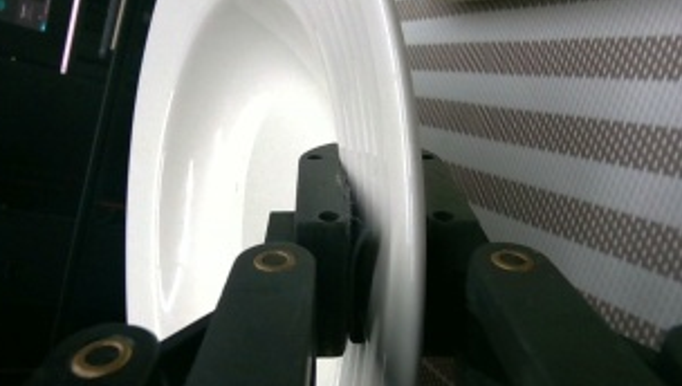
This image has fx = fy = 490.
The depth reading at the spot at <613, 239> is twelve centimetres.
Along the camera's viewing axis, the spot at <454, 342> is eight centimetres out.
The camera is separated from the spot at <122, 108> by one hundred eight centimetres.
